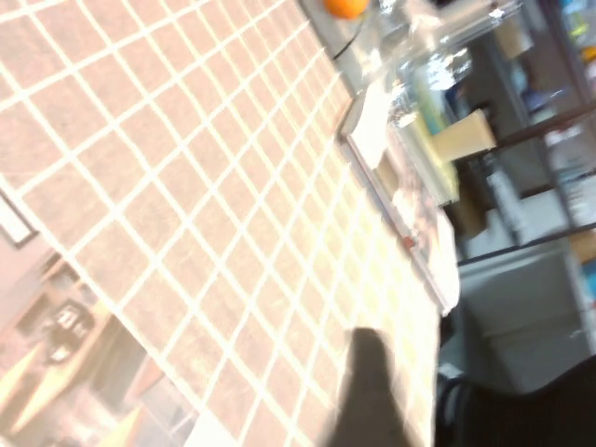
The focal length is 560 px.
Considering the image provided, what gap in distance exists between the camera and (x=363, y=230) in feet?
2.228

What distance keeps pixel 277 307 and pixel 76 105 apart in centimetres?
21.6

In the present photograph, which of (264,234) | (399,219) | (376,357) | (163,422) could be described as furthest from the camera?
(399,219)

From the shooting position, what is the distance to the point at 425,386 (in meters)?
0.652

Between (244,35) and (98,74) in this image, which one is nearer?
(98,74)

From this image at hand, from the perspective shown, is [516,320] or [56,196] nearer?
[56,196]

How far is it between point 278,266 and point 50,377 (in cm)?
24.2

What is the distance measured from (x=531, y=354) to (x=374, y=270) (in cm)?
242.1

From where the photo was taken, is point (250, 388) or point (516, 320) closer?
point (250, 388)

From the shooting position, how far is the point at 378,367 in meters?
0.098

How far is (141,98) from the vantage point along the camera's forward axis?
0.425m

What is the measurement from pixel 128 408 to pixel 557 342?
278.4 centimetres

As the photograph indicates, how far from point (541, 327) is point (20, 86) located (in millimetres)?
2830

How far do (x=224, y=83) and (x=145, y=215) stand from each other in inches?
8.07

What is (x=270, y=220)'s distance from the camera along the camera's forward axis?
51.0 cm

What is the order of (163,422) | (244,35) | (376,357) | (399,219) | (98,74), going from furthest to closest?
(399,219) → (244,35) → (98,74) → (163,422) → (376,357)

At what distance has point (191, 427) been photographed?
34.1cm

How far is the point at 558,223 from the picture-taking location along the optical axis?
8.797 feet

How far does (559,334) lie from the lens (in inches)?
106.50

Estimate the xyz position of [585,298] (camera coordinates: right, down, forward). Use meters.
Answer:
(1.360, 0.316, 2.654)

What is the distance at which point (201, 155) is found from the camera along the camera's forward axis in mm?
459

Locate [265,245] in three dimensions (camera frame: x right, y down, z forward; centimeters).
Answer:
(-2.5, 1.3, 48.8)

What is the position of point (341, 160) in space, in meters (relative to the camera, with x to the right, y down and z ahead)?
(0.059, -0.088, 0.703)
